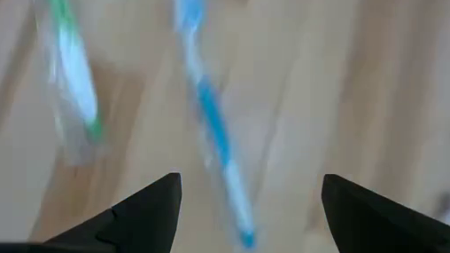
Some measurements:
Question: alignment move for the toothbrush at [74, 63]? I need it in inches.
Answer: 4.0 inches left; 1.4 inches up

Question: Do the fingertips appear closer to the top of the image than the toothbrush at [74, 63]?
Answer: no

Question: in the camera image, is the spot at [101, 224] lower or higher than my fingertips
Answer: lower

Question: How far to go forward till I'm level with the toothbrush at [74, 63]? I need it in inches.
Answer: 3.3 inches

